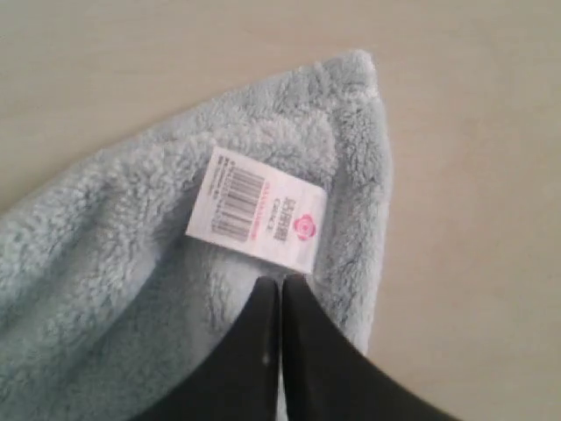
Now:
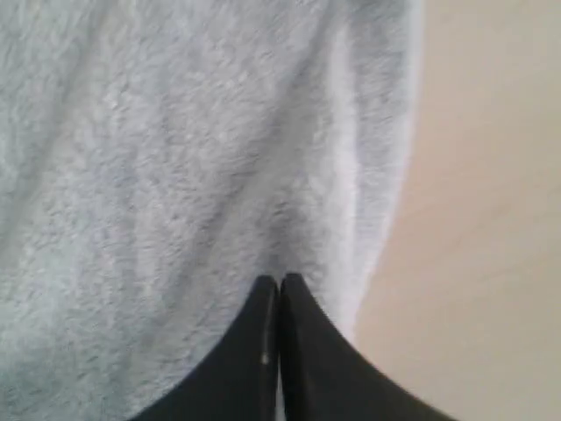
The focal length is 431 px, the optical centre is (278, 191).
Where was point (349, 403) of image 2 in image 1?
on the gripper
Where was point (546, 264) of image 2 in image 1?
out of view
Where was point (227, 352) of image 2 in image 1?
on the gripper
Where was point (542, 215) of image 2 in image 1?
out of view
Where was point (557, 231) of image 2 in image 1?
out of view
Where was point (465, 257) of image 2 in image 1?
out of view
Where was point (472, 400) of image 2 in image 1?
out of view
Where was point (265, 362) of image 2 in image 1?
on the gripper
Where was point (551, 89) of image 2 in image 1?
out of view
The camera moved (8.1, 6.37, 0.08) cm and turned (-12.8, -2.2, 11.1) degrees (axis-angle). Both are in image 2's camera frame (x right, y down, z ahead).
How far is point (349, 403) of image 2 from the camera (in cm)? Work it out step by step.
Match in image 1: it moves with the camera, so can't triangulate
Estimated depth ≈ 6.3 cm
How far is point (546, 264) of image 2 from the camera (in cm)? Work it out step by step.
Match in image 1: out of view, so can't triangulate
Estimated depth ≈ 15.1 cm
